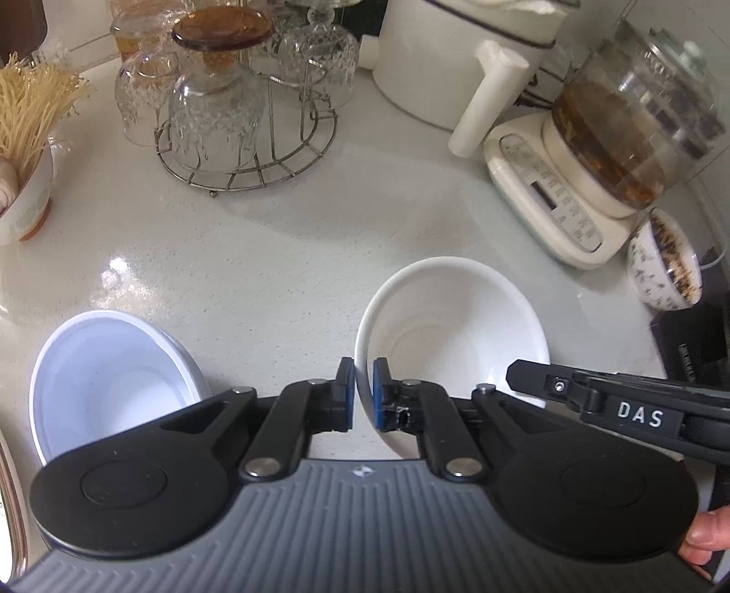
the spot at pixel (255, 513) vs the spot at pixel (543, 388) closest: the spot at pixel (255, 513)
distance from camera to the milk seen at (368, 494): not found
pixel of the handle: (490, 100)
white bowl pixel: (456, 319)
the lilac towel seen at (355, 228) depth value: not in this picture
